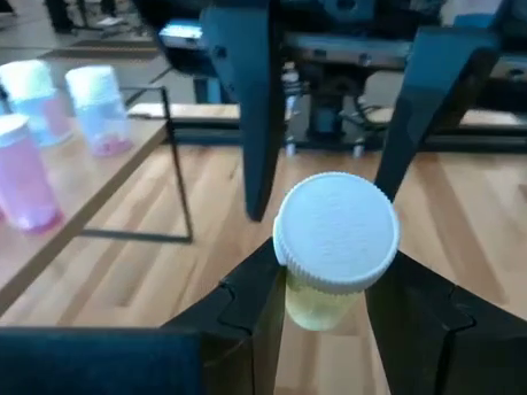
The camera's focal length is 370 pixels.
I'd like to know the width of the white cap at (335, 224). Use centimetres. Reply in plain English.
The white cap at (335, 224) is roughly 2.8 centimetres across.

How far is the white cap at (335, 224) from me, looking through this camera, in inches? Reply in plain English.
The distance from the camera to the white cap at (335, 224) is 3.4 inches.

